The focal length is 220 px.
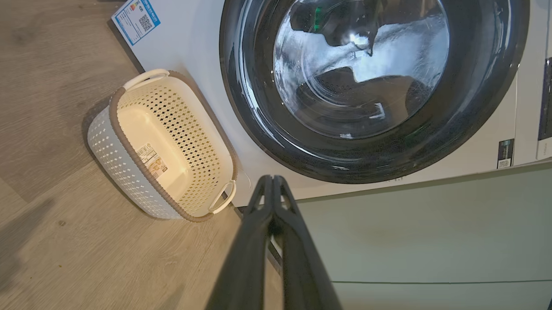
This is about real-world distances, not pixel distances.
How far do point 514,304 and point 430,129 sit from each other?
0.690 meters

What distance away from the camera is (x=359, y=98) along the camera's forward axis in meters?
0.431

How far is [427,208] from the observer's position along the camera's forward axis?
51.3 centimetres

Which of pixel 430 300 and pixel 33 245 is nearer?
pixel 33 245

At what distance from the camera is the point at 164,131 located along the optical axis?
1.850ft

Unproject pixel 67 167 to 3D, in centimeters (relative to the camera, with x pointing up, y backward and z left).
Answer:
(-2.3, -37.6, 36.9)

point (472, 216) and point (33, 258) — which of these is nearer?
point (33, 258)

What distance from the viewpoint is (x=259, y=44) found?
410 mm

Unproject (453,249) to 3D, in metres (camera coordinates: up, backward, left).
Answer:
(-0.243, -0.562, -0.455)

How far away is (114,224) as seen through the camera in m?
0.424

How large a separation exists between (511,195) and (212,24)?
689 mm

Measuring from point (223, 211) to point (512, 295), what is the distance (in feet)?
2.850

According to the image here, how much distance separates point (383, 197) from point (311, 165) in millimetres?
197

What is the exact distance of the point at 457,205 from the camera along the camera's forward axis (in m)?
0.485

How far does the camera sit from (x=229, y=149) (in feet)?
1.878

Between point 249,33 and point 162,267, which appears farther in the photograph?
point 162,267

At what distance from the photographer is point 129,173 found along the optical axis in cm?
38.3

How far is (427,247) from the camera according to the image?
1.912 feet

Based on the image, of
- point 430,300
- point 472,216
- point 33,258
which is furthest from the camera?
point 430,300

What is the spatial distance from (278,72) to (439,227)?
1.726 feet

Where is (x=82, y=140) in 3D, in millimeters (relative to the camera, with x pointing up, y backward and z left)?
(27, -406, 367)

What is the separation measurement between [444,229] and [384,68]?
421 mm

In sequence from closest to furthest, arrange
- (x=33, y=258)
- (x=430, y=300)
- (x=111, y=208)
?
(x=33, y=258) → (x=111, y=208) → (x=430, y=300)
